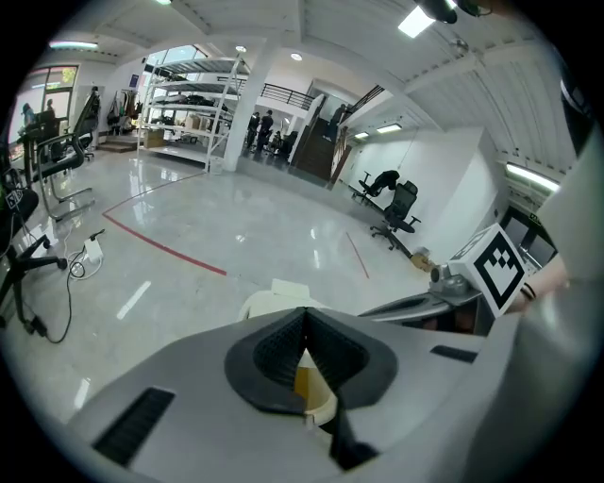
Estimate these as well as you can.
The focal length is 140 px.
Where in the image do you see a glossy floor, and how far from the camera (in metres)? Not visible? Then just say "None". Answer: (237, 235), 1.04 meters
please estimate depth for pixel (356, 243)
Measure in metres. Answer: 1.79 meters
